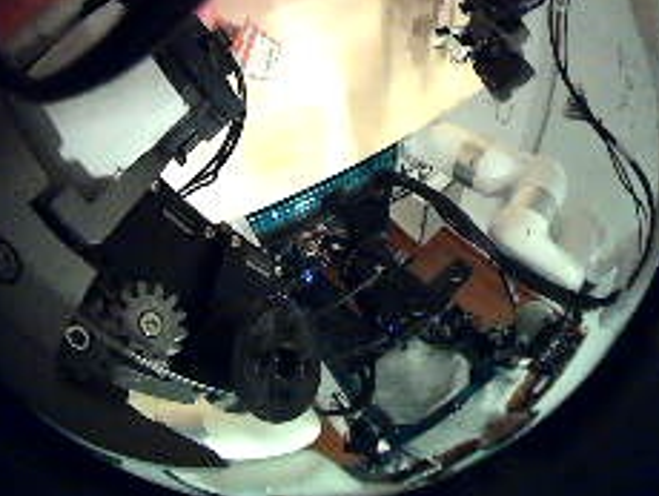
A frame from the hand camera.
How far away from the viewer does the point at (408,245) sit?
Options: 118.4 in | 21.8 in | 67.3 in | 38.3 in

67.3 in

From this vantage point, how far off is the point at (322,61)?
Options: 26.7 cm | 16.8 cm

16.8 cm

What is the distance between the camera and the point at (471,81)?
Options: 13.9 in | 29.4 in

13.9 in

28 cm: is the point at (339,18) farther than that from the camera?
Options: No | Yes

No

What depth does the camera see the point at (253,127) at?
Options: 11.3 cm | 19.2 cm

19.2 cm

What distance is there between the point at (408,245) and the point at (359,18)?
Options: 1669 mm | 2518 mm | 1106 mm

1669 mm

